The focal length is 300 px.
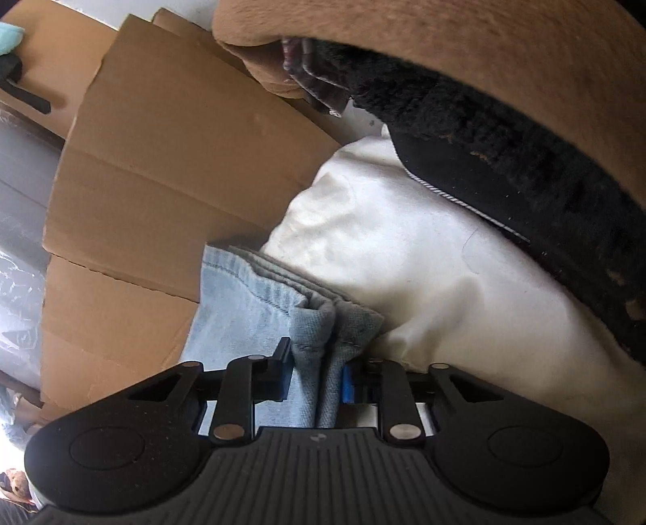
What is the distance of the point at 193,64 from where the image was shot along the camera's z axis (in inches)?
5.58

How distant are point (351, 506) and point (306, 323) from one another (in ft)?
0.271

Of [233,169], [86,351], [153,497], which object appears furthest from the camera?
[86,351]

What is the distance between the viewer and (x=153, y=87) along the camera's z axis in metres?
0.141

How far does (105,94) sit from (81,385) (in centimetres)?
47.2

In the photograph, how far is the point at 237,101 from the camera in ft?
0.558

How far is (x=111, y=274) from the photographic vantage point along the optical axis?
0.232m

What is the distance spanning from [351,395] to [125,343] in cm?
33.6

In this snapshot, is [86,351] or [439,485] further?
[86,351]

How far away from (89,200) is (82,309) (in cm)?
16.3

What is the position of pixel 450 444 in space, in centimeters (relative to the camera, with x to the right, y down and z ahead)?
(2.6, 3.5, 5.0)

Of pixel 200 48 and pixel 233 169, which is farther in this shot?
pixel 233 169

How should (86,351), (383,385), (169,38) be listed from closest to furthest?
1. (383,385)
2. (169,38)
3. (86,351)

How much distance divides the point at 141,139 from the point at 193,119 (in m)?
0.040

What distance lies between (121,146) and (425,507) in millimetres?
237

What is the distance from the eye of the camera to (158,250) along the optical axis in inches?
9.08

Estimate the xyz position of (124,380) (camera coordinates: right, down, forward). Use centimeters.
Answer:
(-30.2, 16.2, 36.5)

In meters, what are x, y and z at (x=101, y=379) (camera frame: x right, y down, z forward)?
(-0.352, 0.169, 0.360)

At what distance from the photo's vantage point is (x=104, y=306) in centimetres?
26.2

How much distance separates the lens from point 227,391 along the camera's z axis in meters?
0.072

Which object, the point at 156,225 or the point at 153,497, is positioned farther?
the point at 156,225

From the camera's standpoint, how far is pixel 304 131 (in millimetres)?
201

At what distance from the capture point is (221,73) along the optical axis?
153 millimetres
